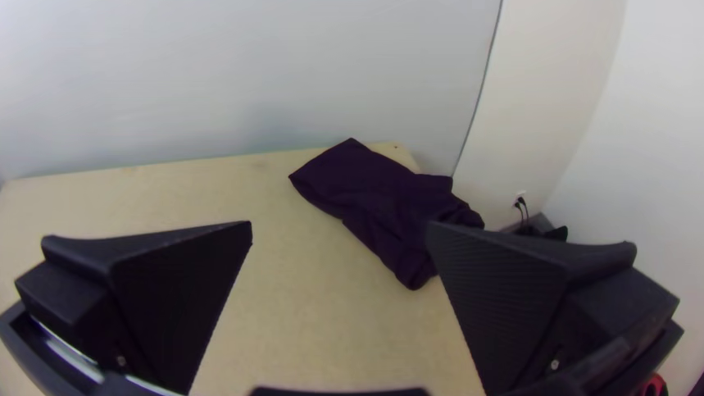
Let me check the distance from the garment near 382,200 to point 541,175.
118 cm

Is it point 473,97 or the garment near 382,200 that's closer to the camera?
the garment near 382,200

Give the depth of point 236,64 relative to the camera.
46 cm

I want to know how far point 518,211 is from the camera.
136 cm

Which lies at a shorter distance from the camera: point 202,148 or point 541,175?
point 202,148

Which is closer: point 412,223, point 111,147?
point 412,223

